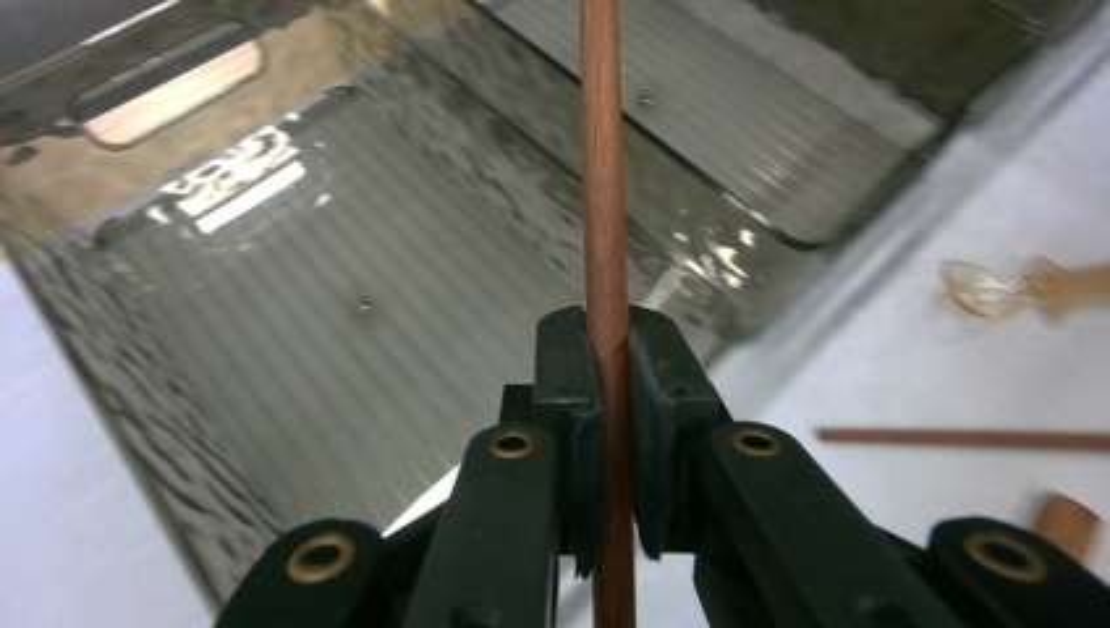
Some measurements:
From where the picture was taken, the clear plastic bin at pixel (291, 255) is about 27 cm away.
